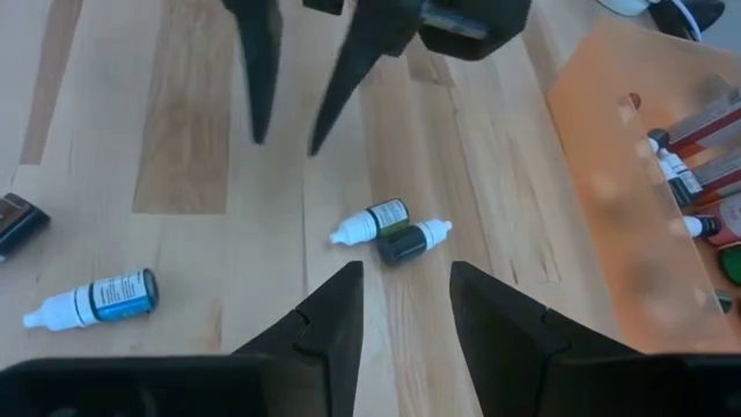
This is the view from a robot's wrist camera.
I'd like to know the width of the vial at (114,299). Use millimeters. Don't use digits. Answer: seventeen millimetres
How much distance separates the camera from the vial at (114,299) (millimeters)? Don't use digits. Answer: one hundred sixty-two millimetres
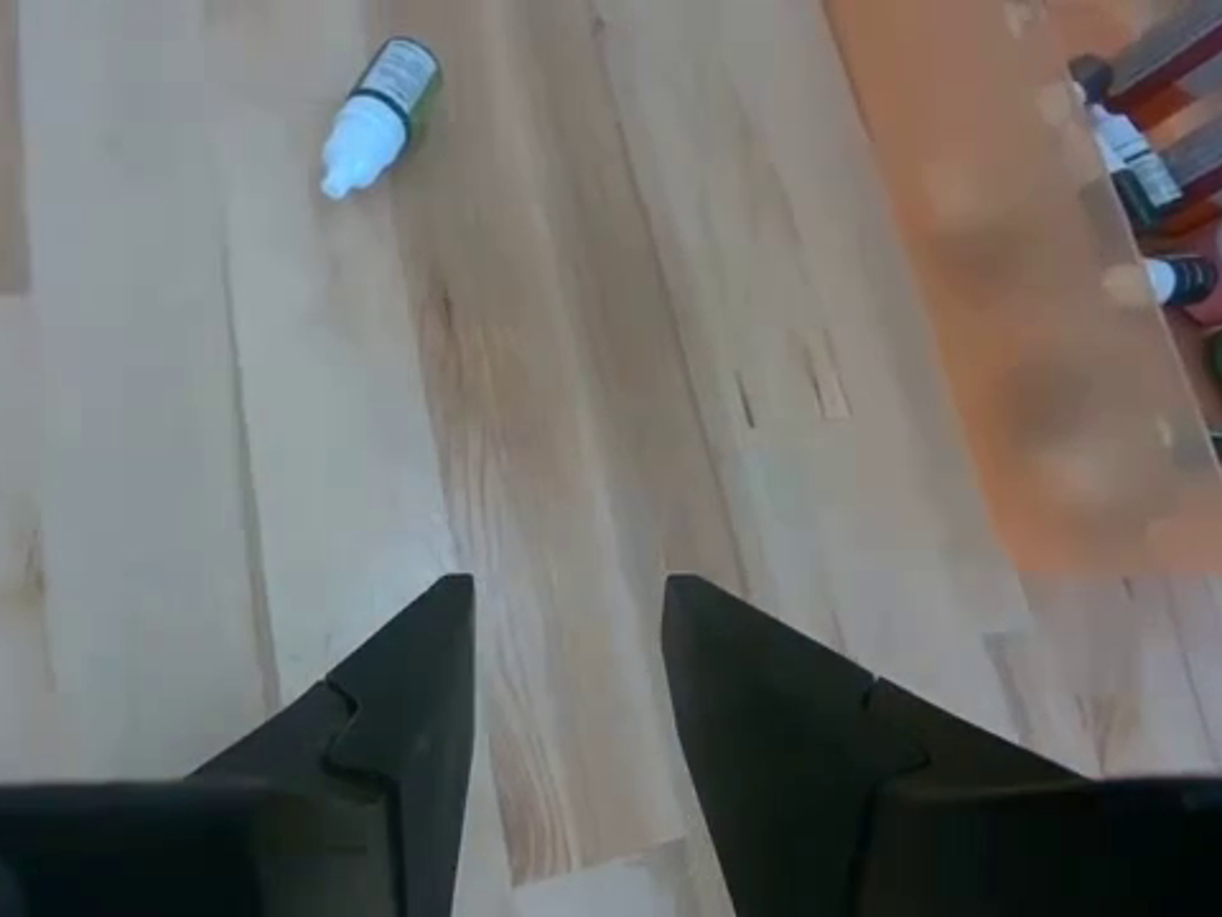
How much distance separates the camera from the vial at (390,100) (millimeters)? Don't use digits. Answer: two hundred nine millimetres
